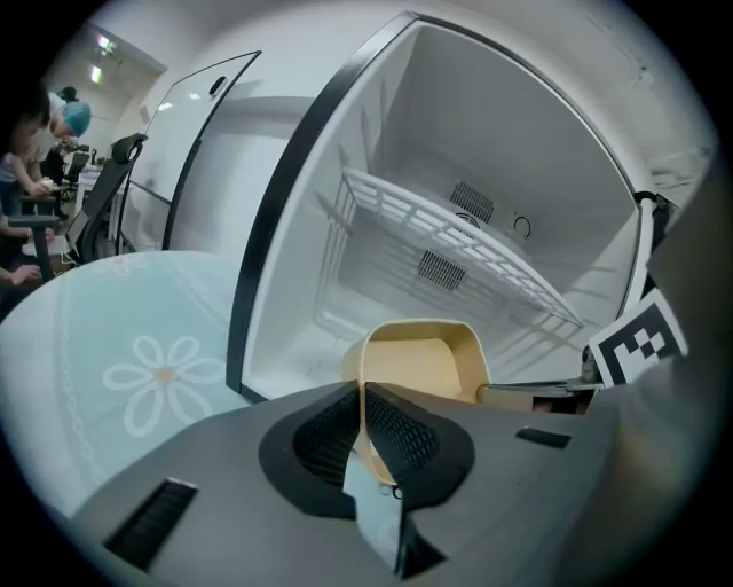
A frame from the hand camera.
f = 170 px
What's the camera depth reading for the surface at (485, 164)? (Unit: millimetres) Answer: Approximately 222 mm.
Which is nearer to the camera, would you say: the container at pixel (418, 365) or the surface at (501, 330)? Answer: Should be the container at pixel (418, 365).
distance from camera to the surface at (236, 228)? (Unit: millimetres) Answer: The depth is 754 mm.
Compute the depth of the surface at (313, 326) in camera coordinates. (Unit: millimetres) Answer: Roughly 290 mm.
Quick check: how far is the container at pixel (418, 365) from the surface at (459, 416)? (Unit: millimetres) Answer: ~99 mm
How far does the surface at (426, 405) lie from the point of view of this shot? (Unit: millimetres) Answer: Roughly 75 mm from the viewpoint.
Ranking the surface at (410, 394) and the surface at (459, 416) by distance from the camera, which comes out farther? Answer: The surface at (410, 394) sits farther back.
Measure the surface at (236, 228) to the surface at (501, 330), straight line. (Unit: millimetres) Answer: Somewhere around 1145 mm.
